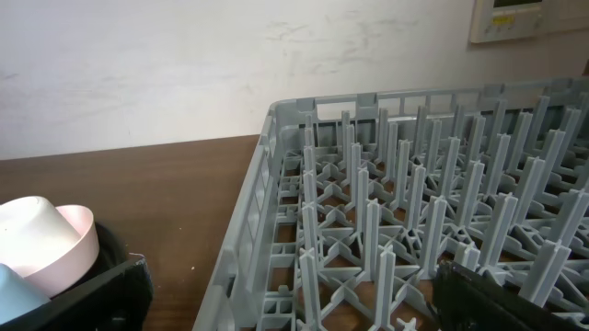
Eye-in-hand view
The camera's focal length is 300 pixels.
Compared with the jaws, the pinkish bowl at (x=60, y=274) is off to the left.
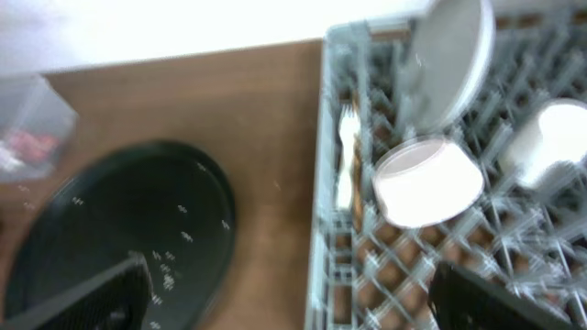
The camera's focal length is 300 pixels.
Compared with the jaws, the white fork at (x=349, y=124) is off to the right.
